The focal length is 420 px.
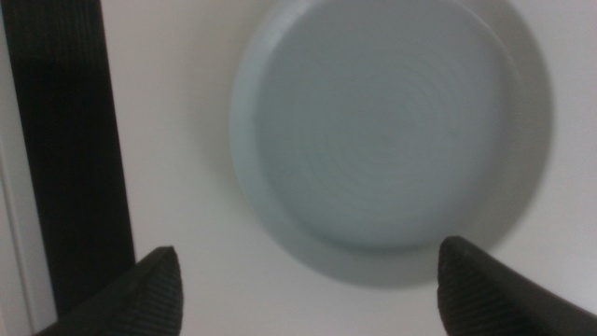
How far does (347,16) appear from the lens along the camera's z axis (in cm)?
24.9

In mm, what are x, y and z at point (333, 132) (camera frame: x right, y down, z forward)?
(21, -22, 256)

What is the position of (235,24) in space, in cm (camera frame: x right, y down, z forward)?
(-3.7, -8.5, 25.1)

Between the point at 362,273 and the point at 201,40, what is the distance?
17.2cm

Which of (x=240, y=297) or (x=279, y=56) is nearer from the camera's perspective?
(x=279, y=56)

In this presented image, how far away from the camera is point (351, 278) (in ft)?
0.863

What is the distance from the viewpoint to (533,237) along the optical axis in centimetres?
26.6

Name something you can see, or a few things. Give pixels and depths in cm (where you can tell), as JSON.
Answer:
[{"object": "grey bowl", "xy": [392, 131], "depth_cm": 25.6}, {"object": "dark vertical strip", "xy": [64, 148]}]

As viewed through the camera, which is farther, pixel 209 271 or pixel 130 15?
pixel 209 271

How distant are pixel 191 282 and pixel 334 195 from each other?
0.107 metres

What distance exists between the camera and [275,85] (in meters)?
0.253

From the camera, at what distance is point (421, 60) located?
25.2 centimetres

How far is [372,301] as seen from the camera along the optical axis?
27.3 centimetres

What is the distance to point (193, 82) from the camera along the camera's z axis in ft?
0.839

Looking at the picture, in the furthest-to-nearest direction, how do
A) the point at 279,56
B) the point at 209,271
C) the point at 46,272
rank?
the point at 46,272, the point at 209,271, the point at 279,56

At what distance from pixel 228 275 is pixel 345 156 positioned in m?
0.107

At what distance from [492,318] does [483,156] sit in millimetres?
186

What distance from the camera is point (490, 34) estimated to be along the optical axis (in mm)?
250
